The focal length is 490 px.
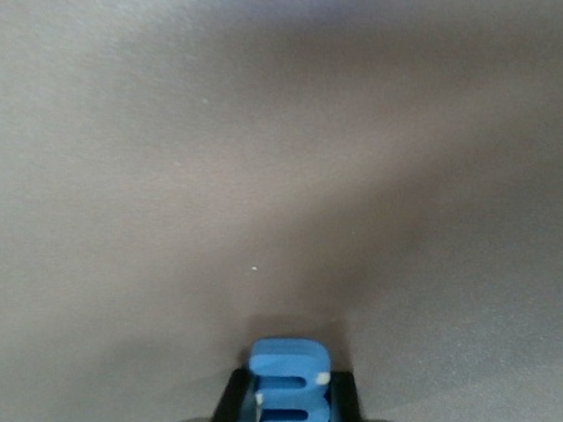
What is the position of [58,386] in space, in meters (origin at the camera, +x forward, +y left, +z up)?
(0.169, 0.075, -0.059)

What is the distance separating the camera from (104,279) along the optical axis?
0.488 feet

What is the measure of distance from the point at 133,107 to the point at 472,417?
0.140 meters

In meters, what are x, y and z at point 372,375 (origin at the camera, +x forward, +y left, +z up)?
(0.151, -0.029, -0.052)

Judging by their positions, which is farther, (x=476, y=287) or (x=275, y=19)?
(x=476, y=287)

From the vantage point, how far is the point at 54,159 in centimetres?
13.4

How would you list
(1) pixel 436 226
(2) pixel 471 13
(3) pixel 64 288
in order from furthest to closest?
(3) pixel 64 288 → (1) pixel 436 226 → (2) pixel 471 13

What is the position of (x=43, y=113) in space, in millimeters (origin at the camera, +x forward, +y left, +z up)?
(129, 61, 25)

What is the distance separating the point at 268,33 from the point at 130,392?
0.124 meters

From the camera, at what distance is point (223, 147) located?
12.7cm

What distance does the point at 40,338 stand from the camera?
16.1 cm

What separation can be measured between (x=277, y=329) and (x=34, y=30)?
10.2 cm

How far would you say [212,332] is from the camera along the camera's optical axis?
15.2 centimetres

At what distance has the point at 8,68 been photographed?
0.412 ft

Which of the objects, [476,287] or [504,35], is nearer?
[504,35]

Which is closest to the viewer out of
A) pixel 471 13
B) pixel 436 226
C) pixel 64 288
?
pixel 471 13

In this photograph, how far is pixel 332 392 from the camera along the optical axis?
0.479 ft

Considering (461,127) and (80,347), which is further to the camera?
(80,347)

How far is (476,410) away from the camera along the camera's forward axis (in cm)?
15.2

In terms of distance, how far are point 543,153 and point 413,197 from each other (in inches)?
1.34

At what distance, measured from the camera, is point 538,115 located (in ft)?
0.369

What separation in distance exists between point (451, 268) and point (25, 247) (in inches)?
4.83

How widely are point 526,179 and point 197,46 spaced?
8.8 centimetres
